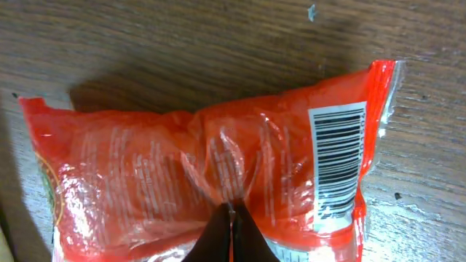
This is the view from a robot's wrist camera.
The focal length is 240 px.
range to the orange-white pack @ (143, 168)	9.4 centimetres
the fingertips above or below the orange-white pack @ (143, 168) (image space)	Below
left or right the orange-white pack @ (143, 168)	Left
